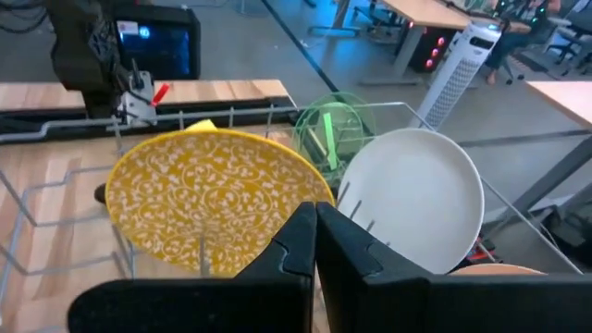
[INFO] estimated depth of the point at (274, 41): 308 centimeters.
[INFO] range to the point at (326, 166): 51 centimeters.
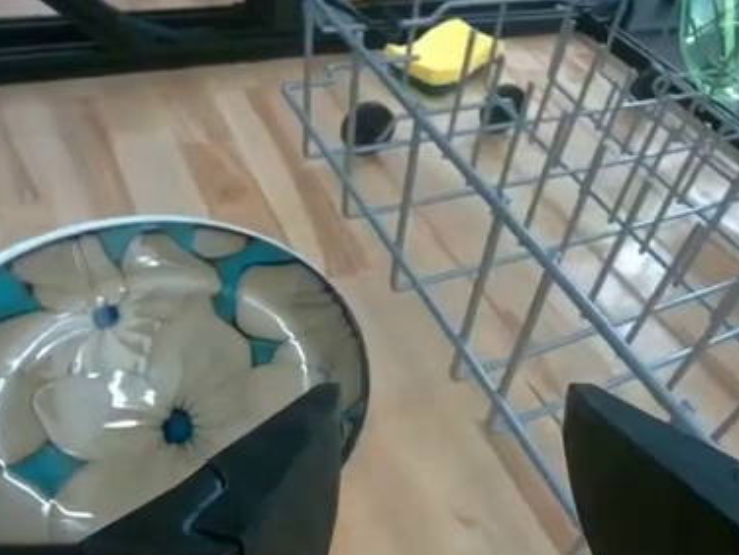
[INFO] estimated depth of the point at (596, 552): 9 centimeters.
[INFO] range to the point at (63, 44): 55 centimeters.
